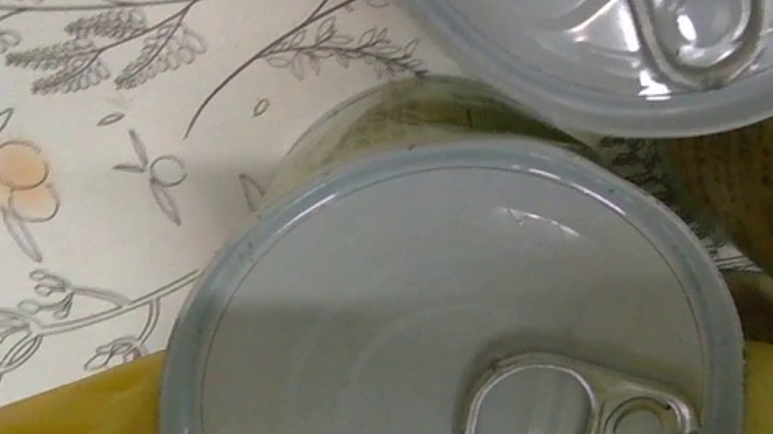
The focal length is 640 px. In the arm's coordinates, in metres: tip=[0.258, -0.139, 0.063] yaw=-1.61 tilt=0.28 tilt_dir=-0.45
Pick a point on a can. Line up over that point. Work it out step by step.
Can: at (462, 340)
Spot straight below the gripper: (463, 383)
Offset right in the image ≈ -0.001 m
Offset up in the image ≈ 0.012 m
Image right, in the arm's axes = (cos(yaw), sin(yaw)) = (cos(-1.61), sin(-1.61)) = (-0.039, -0.999)
Image up, in the arm's axes = (-sin(yaw), cos(yaw)) = (0.999, -0.039)
Move = offset right × image right + offset up × image up = -0.001 × (-0.039, -0.999) + 0.012 × (0.999, -0.039) = (0.012, 0.001) m
Goal = tip + move = (0.258, -0.139) + (0.012, 0.001) = (0.270, -0.138) m
Distance to move = √(0.012² + 0.001²) = 0.012 m
Already lined up (within 0.02 m)? 0.012 < 0.02, so yes
